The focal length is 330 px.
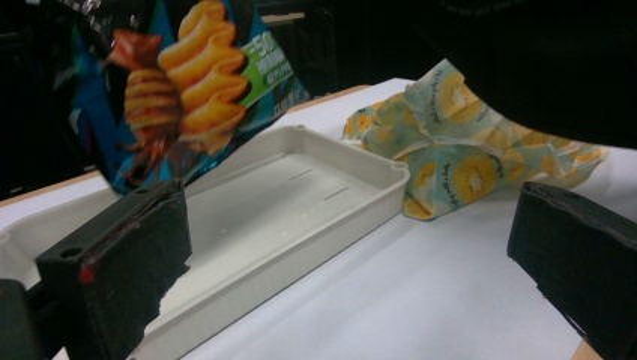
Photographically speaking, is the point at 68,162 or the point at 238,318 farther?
the point at 68,162

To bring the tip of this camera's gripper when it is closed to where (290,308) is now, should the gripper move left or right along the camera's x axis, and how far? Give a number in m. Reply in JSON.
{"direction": "left", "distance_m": 0.029}

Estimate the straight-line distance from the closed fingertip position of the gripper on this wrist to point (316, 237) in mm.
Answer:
133

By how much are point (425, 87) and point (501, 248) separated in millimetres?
158

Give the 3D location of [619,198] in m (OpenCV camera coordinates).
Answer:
(0.286, 0.017, 0.308)

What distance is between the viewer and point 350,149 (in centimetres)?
35.8

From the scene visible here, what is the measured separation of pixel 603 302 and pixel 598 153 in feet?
1.229

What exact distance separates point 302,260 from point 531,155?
244mm

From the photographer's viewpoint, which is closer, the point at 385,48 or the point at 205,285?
the point at 205,285

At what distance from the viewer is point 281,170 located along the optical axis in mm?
404

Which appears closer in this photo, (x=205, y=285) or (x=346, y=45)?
(x=205, y=285)

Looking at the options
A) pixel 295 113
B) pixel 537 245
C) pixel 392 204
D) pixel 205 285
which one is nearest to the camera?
pixel 537 245

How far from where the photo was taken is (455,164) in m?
0.303

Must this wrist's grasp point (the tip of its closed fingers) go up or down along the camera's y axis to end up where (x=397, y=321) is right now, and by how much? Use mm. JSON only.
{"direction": "down", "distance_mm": 85}

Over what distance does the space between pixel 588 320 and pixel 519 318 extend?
0.165 meters

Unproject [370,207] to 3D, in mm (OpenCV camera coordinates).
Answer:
(43, 23, 271)

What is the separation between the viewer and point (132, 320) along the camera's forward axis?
0.066m

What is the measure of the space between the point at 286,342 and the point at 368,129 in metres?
0.254

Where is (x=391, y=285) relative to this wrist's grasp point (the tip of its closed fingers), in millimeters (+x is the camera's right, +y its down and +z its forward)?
(44, 70, 126)

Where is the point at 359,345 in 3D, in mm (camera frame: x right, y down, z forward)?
(25, 103, 201)

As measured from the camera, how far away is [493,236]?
0.276 metres

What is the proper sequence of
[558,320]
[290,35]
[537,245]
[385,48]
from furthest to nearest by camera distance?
[290,35]
[385,48]
[558,320]
[537,245]

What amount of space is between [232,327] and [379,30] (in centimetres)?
141.3

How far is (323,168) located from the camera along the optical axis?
1.300ft

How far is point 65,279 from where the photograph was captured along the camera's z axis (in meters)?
0.054

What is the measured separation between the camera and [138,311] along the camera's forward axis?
68 mm

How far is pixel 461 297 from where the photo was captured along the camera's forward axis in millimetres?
225
